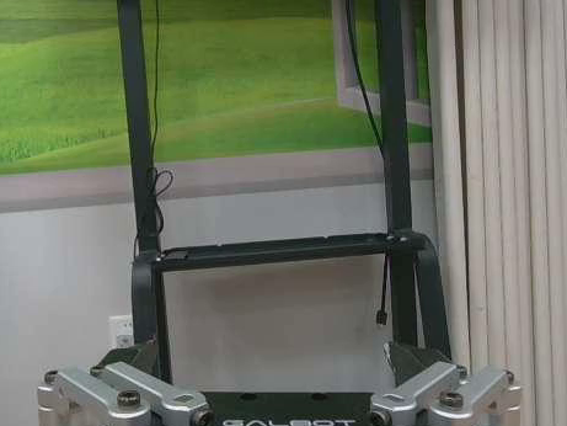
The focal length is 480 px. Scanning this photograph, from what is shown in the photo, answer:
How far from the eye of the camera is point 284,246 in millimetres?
870

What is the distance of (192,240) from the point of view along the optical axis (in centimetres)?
108.0

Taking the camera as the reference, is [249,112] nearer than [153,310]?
No

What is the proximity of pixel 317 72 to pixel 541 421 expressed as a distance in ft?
2.886

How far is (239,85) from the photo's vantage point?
1.076m

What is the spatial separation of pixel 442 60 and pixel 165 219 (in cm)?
66.2

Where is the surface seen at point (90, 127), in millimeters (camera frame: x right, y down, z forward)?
(-428, -189, 1047)

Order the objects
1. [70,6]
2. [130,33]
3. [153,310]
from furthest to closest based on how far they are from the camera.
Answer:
[70,6] → [130,33] → [153,310]

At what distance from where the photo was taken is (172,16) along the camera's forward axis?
3.462 ft

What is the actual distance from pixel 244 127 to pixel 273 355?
0.524 metres

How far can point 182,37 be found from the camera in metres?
1.059

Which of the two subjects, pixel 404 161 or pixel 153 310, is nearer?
pixel 153 310

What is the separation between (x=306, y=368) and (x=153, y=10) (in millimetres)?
873

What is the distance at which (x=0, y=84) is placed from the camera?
1025mm

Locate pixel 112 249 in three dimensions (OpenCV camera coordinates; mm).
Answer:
(-387, 82, 1059)

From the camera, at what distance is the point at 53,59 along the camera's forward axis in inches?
40.75

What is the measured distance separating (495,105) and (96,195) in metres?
0.850

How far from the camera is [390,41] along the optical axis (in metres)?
0.990

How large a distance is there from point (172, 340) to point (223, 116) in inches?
20.50

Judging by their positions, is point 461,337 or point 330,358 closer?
point 461,337

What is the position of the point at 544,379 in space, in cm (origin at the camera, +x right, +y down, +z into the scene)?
(53.6, 34.5, 100.7)

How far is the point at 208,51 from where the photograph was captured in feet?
3.498

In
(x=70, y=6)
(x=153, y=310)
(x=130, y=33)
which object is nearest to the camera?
(x=153, y=310)
